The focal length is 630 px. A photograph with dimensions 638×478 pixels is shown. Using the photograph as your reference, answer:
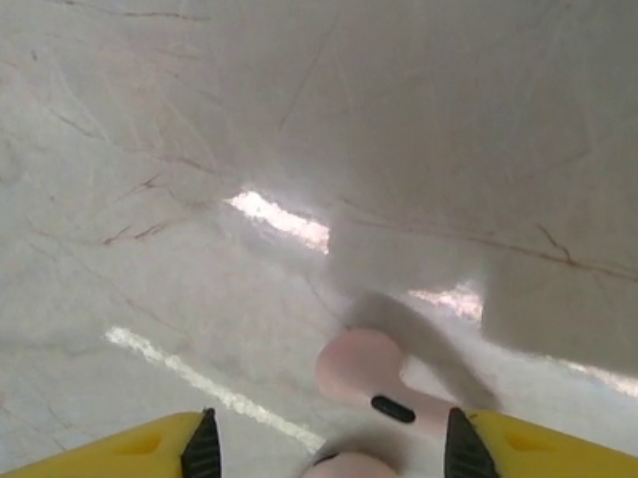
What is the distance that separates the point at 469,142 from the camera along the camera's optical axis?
0.311 ft

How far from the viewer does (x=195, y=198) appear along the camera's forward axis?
0.384ft

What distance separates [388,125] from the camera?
98 mm

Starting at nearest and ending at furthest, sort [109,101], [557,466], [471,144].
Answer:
[557,466]
[471,144]
[109,101]

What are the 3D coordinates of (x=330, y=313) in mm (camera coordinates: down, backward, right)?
(14, -116, 2)

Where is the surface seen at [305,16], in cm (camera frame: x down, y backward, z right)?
(-3.5, -9.6, -0.2)

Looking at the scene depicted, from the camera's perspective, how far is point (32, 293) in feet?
0.474

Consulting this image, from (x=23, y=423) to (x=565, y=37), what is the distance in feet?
0.516

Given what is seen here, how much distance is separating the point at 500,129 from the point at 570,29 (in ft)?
0.055

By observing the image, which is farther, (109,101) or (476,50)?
(109,101)

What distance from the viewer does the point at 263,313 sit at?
0.401ft

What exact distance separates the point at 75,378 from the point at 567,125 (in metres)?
0.123

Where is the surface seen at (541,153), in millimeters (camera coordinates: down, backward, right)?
(-13, -91, 33)

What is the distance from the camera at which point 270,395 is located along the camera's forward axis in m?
0.130

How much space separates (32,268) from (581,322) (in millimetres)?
114

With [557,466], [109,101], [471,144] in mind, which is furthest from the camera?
[109,101]

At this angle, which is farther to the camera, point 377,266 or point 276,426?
point 276,426

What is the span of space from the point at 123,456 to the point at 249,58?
0.063 metres

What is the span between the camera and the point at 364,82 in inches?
3.81

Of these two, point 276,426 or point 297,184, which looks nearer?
point 297,184

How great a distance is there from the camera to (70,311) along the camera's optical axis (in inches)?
5.59

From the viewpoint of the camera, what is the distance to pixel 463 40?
8.9cm

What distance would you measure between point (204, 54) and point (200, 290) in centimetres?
4.7
